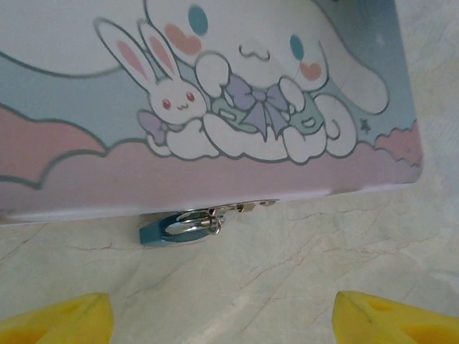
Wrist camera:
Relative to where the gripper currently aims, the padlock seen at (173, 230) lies 0.7 inches left and 0.3 inches up.
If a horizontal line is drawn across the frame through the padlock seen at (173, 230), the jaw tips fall below it.
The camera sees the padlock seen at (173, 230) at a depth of 4.6 inches.
